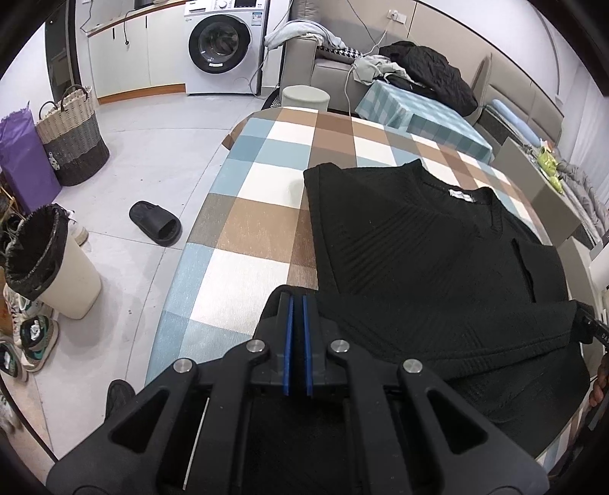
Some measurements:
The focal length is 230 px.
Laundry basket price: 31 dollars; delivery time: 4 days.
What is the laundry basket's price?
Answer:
31 dollars
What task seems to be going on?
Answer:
A black garment is being folded or spread out on a table.
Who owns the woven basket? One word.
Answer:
Unknown
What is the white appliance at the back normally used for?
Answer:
Washing clothes
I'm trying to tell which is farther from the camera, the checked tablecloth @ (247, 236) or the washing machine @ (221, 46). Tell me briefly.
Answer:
Looks like the washing machine.
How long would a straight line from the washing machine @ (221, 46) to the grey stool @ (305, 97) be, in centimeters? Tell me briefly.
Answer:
Approximately 93.9 centimetres.
